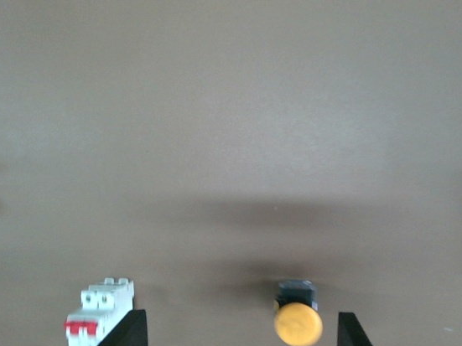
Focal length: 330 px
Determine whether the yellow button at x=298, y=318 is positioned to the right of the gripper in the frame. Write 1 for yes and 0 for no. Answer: 1
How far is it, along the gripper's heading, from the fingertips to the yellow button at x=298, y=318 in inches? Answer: Approx. 4.3 inches
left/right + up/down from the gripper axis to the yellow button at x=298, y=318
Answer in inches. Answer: 1.5 inches to the right / 2.1 inches down
